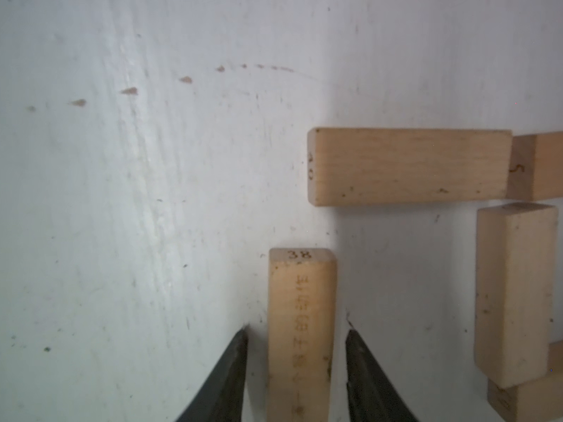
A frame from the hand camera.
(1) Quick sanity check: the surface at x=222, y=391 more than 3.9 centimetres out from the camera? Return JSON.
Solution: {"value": true}
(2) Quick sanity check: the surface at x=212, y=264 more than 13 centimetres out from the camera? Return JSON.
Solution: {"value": false}
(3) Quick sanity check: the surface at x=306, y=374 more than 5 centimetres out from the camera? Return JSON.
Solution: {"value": true}
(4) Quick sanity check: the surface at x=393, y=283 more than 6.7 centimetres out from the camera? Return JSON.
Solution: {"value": true}
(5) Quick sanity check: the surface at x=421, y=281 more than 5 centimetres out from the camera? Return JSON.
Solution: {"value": true}
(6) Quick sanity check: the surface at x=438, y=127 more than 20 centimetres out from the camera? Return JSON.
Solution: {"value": false}
